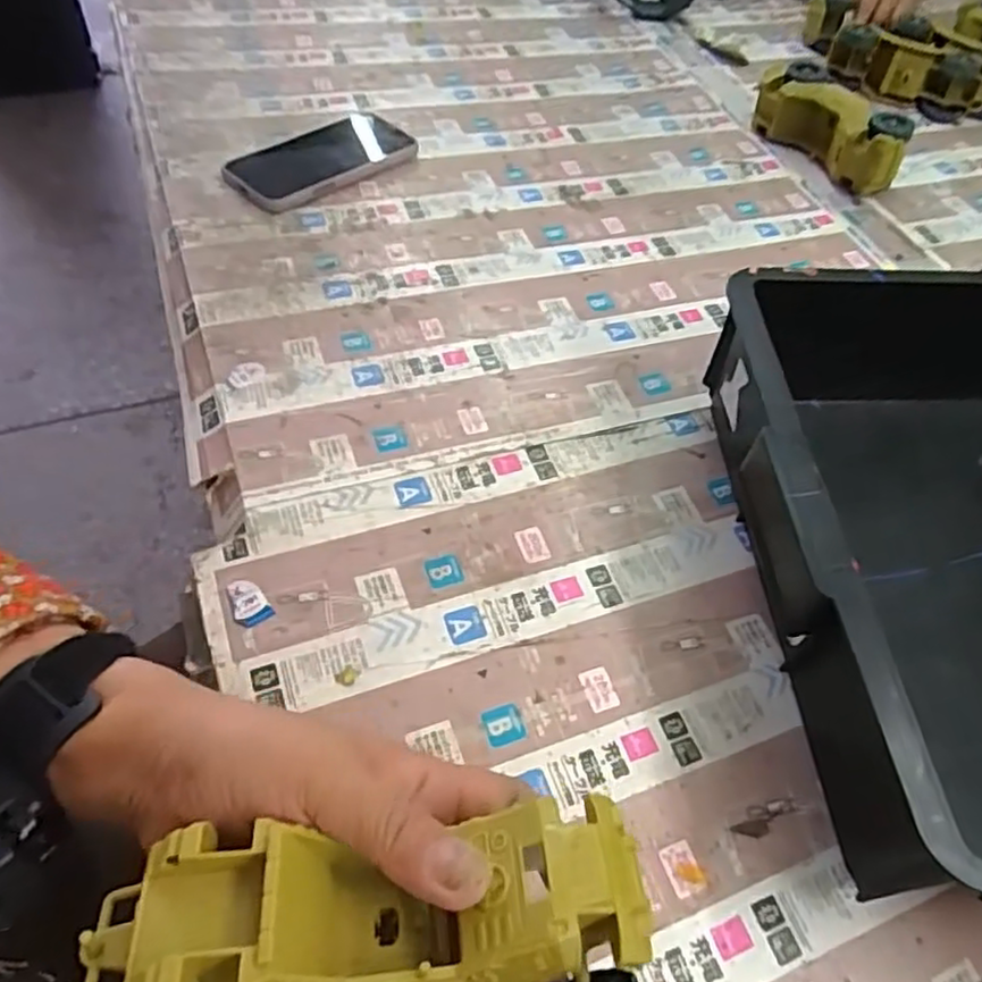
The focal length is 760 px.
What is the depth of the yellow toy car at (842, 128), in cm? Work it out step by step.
Edges: (758, 85), (899, 167)
Real span across the line of sight ≈ 15.9 cm
Span in pixels = √((899 − 758)² + (167 − 85)²) = 163 px
Distance from the camera = focal length × real span ÷ span in pixels = 760 × 15.9 ÷ 163 = 74.1 cm
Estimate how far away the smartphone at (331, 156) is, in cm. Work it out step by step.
Edges: (237, 192), (402, 129)
Real span across the line of sight ≈ 15.4 cm
Span in pixels = √((402 − 237)² + (192 − 129)²) = 177 px
Distance from the camera = focal length × real span ÷ span in pixels = 760 × 15.4 ÷ 177 = 66.1 cm
